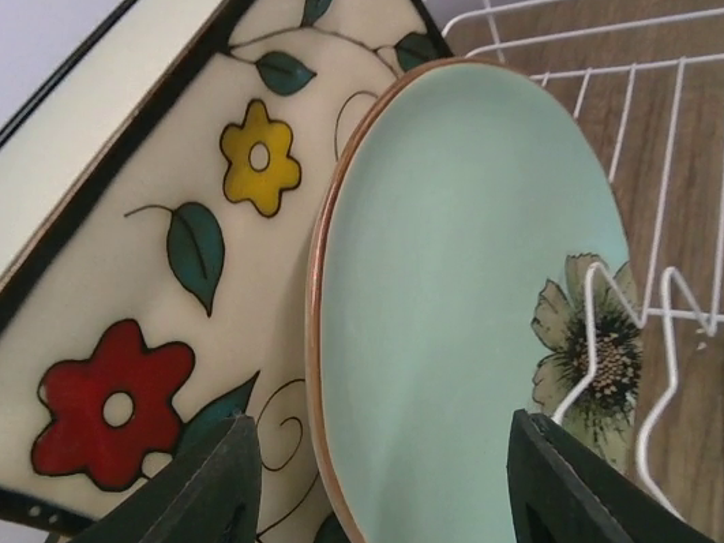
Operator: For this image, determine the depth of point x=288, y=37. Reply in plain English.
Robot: It's 16.7 cm away.
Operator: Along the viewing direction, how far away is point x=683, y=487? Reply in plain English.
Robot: Its depth is about 23.3 cm.
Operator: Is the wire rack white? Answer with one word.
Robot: Yes
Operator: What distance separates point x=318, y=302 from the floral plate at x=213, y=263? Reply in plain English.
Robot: ~3.9 cm
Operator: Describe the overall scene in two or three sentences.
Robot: Two dishes with flower decorations stand on edge in a white wire rack, one pale green with a brown rim and the other cream with a dark border. A brown wood-look surface is visible behind and below the rack. Two dark gripper fingers reach in from the bottom of the view.
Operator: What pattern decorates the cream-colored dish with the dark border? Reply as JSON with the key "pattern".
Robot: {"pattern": "red and yellow flowers with green leaves and curling vines"}
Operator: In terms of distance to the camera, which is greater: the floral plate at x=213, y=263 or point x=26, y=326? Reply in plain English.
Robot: The floral plate at x=213, y=263, it's more distant.
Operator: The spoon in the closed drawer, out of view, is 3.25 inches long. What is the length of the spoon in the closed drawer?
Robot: The spoon in the closed drawer is 3.25 inches long.
